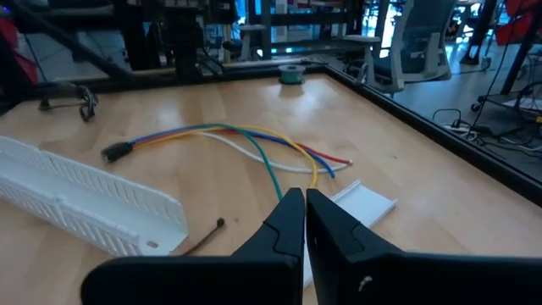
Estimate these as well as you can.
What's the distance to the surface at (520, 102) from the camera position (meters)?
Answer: 2.23m.
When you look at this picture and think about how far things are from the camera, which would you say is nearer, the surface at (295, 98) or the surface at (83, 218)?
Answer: The surface at (83, 218).
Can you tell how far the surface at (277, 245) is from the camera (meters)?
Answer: 0.06m.
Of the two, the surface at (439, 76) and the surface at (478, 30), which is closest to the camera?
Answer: The surface at (439, 76).
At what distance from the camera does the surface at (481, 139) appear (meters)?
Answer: 2.06m.
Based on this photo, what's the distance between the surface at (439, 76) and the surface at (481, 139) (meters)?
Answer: 0.62m.
